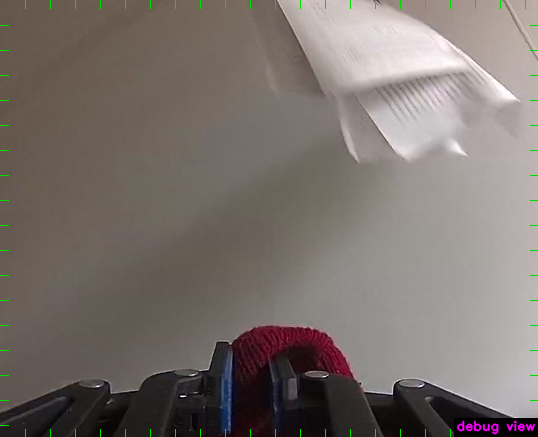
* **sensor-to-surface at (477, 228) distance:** 0.659 m.
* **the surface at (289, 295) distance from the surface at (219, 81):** 0.394 m.
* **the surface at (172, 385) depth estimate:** 0.088 m.
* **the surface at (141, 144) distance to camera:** 0.779 m.
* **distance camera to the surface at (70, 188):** 0.812 m.
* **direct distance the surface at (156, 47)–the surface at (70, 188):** 0.327 m.
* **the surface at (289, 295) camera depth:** 0.728 m.
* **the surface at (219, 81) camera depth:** 0.747 m.
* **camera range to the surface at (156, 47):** 0.768 m.
